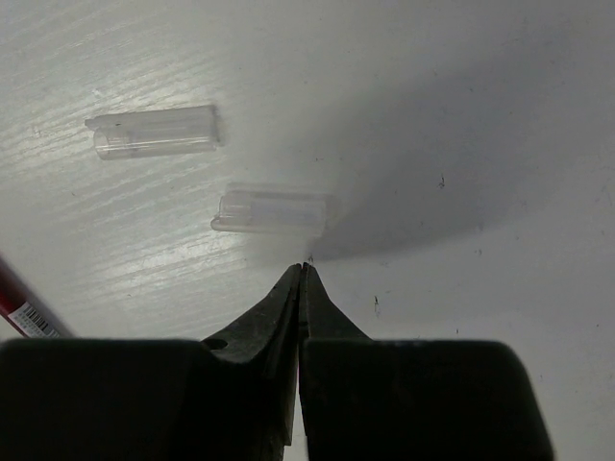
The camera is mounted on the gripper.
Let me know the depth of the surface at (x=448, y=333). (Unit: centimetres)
approximately 17.8 centimetres
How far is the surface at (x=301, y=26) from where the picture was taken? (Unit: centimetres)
approximately 12.2 centimetres
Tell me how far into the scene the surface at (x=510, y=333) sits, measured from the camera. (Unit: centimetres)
approximately 18.0 centimetres
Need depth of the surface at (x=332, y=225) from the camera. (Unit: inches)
approximately 6.0 inches
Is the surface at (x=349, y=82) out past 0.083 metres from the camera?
yep
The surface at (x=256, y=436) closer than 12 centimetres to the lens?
yep
